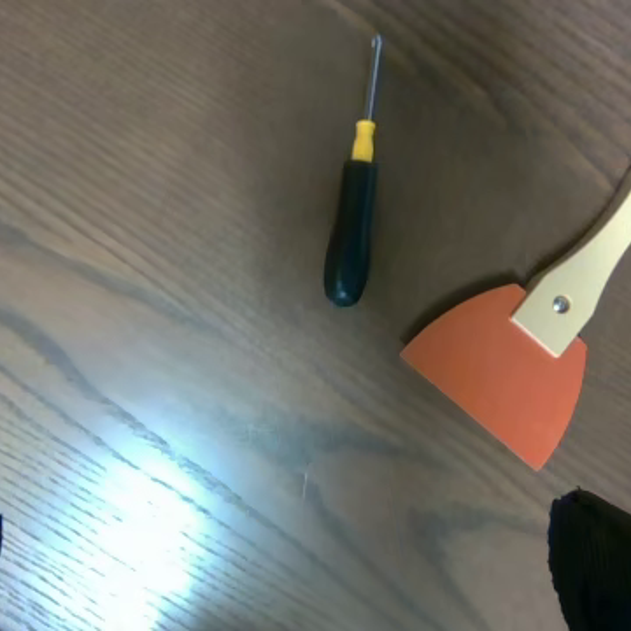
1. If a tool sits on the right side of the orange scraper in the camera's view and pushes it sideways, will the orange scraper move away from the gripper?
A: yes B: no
B
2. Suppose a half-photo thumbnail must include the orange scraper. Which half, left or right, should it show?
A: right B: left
A
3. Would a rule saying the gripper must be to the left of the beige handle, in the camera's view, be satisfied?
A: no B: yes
B
